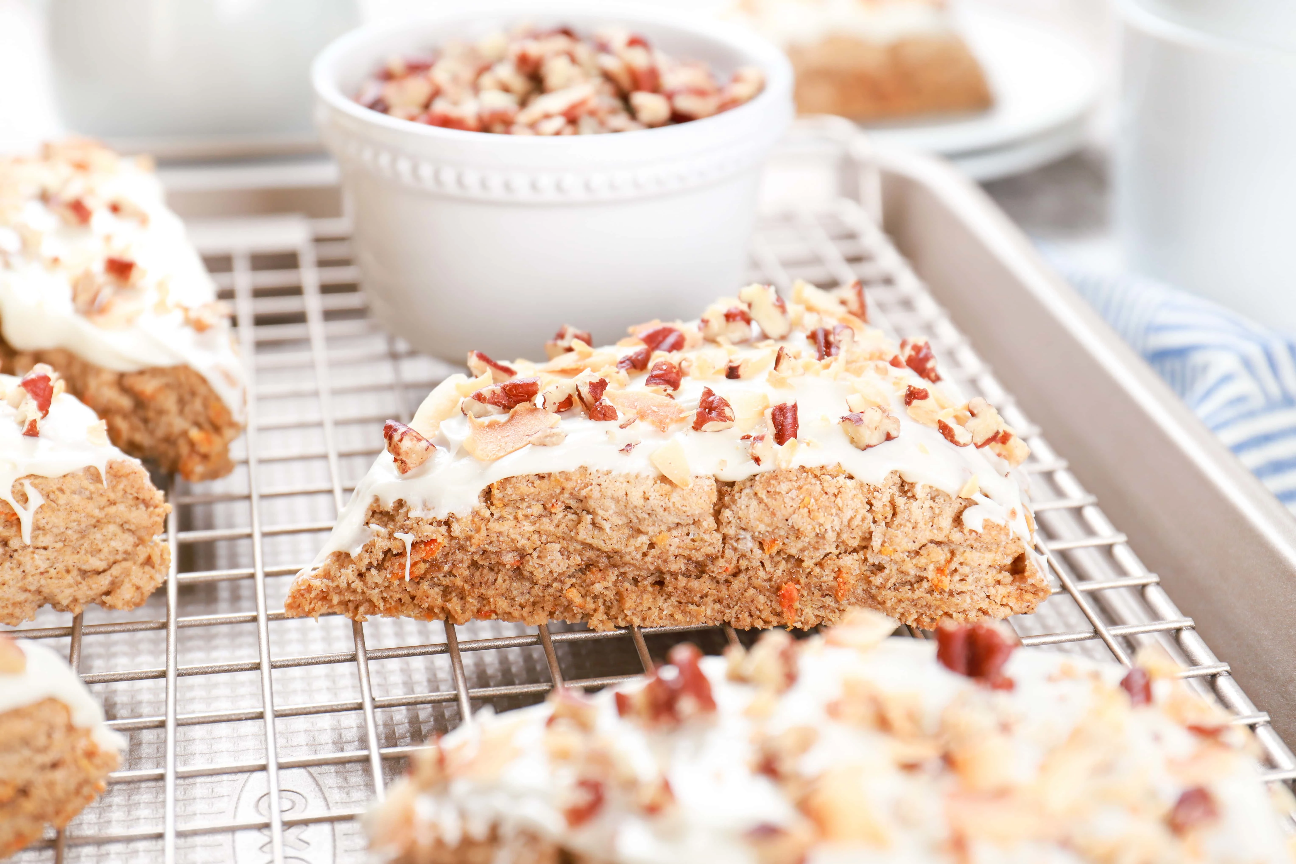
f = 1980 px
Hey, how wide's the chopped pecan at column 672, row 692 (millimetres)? Somewhere near 7 millimetres.
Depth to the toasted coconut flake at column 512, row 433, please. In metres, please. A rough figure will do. Looks like 0.28 metres.
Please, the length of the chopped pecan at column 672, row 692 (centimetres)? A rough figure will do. About 1 centimetre.
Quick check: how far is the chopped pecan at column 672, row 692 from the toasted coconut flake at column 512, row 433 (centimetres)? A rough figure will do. They're about 6 centimetres apart.
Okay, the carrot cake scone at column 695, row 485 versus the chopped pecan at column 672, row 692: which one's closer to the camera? The chopped pecan, I think.
